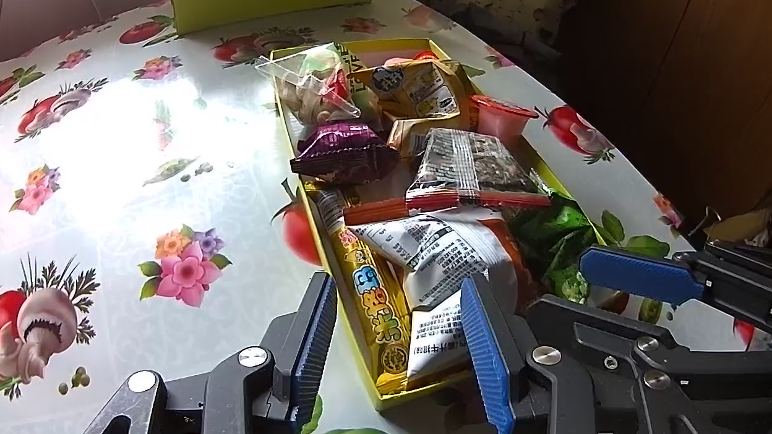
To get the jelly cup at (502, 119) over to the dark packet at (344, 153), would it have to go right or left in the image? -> Left
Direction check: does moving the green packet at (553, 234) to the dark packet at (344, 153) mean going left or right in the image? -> Left
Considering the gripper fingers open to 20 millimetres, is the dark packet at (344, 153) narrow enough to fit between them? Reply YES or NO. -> NO
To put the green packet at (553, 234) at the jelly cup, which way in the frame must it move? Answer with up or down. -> Up
